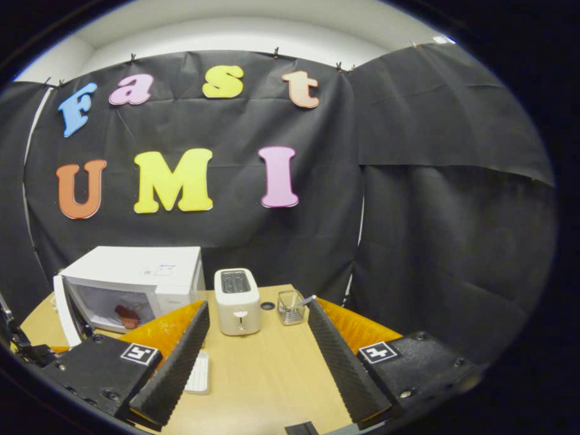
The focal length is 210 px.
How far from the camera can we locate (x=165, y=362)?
52 mm

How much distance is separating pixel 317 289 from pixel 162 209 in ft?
2.887

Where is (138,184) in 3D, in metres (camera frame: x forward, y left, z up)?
(0.662, 0.625, 0.171)

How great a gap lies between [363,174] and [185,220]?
0.873 m

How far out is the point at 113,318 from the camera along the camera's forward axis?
0.353 m

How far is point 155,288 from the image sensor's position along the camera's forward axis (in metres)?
0.341

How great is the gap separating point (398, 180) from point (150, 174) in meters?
1.049

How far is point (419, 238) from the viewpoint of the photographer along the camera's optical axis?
26.03 inches

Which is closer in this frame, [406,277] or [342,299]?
[406,277]

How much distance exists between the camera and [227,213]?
812 mm

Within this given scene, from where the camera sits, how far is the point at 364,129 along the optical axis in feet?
2.922

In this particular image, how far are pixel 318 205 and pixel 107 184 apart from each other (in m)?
0.983

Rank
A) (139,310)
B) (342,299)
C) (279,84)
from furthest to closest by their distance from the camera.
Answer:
(342,299), (279,84), (139,310)

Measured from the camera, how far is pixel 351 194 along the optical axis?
0.962m

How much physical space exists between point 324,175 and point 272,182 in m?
0.258

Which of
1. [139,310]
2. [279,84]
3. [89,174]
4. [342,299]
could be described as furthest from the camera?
[342,299]

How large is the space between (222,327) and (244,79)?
1.169m

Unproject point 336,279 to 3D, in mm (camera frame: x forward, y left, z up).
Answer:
(1029, -264, -376)

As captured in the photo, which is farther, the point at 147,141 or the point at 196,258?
the point at 147,141

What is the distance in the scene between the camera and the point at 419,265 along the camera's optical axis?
0.653m

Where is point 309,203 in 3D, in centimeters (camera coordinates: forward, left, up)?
(92.4, -9.1, 7.2)

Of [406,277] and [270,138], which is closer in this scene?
[406,277]

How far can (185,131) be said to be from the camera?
0.712 m
